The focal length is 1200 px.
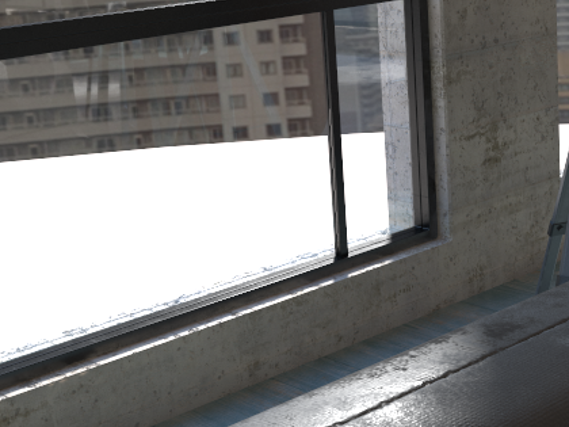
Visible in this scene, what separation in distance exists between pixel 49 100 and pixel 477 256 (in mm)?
1298

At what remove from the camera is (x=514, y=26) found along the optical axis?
311cm

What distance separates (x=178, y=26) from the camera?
2.51 metres

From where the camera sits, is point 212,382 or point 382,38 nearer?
point 212,382

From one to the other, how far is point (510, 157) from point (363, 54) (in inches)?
22.2

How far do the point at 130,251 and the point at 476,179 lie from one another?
101 centimetres

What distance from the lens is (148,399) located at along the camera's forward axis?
8.33ft

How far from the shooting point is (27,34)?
2.29 meters

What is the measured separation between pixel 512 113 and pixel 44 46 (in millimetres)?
1362

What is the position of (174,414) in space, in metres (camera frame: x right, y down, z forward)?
(-0.23, 0.42, 2.59)

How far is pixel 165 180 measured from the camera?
8.41ft

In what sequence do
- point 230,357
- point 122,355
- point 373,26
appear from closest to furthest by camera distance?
point 122,355 → point 230,357 → point 373,26

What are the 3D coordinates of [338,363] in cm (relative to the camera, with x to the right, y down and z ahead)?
(12, 35, 280)

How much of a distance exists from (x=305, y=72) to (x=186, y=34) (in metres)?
0.35

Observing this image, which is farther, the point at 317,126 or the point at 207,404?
the point at 317,126

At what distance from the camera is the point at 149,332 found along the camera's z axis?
8.43ft

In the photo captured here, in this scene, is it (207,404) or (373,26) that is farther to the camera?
(373,26)

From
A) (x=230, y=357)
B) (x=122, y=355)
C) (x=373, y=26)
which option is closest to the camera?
(x=122, y=355)

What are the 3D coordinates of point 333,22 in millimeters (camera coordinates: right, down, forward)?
(116, -447, 2786)

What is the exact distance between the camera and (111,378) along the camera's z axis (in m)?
2.47

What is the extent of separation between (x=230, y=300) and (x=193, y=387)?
21 cm

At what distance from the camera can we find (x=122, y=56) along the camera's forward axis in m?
2.45

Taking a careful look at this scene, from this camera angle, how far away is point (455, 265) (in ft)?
10.2
